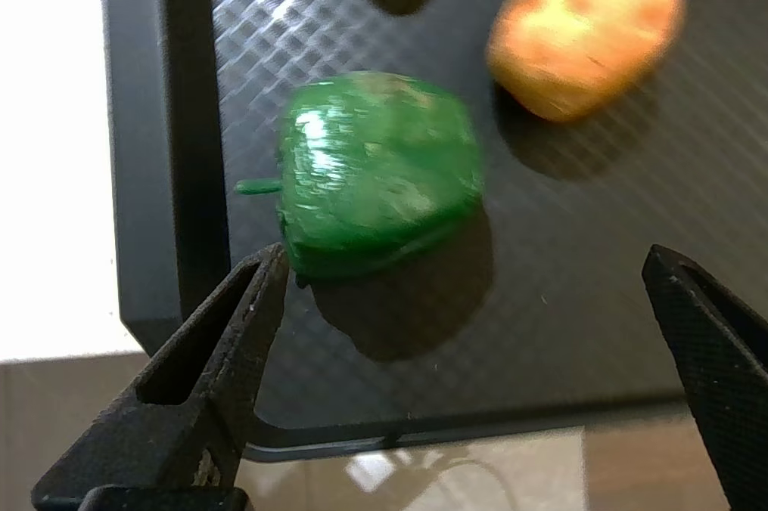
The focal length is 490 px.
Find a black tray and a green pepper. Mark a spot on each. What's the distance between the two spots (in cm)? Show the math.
Black tray: pixel (737, 165), depth ~ 24.6 cm
Green pepper: pixel (343, 212), depth ~ 16.3 cm
Offset in the image plane ~ 18.9 cm
Depth offset = 24.6 - 16.3 = 8.3 cm
Total distance = sqrt(offset in the image plane**2 + depth offset**2) = sqrt(18.9**2 + 8.3**2) = 20.6 cm
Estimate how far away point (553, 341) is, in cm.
24.1
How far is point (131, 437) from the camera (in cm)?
7.1
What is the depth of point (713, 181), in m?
0.24
